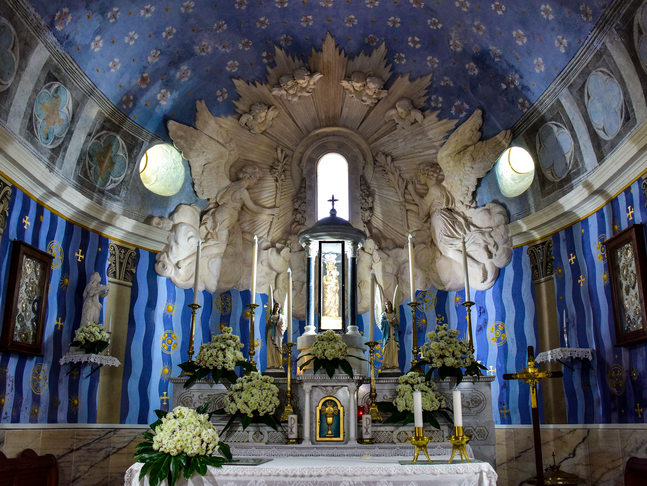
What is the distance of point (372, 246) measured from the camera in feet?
39.7

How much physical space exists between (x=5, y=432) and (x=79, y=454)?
5.55ft

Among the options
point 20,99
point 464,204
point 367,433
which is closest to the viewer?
point 367,433

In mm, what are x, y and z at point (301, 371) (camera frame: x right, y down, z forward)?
(-292, 1734, 8057)

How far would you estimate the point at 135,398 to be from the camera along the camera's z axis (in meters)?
10.4

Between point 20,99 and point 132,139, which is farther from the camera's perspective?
point 132,139

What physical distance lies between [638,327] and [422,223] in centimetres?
502

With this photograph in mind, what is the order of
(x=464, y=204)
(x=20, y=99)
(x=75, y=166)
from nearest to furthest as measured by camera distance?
(x=20, y=99) → (x=75, y=166) → (x=464, y=204)

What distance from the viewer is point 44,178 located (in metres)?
8.89

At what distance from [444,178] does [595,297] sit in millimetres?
4018

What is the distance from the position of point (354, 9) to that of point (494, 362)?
7002 mm

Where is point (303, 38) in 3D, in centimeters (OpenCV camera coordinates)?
(-38, -397, 1160)

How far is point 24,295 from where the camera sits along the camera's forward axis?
8.61 metres

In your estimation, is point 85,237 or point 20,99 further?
point 85,237

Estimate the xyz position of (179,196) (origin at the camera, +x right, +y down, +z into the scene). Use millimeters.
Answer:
(-2857, -920, 11837)

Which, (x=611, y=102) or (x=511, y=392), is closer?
(x=611, y=102)

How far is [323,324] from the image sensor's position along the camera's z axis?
9.33 m

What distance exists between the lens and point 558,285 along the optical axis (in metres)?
10.2

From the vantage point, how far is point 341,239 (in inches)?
388

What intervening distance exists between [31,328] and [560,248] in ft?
28.1

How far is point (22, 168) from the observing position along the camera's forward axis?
8.40 metres

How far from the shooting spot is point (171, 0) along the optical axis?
397 inches

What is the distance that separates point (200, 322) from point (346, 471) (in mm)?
6861
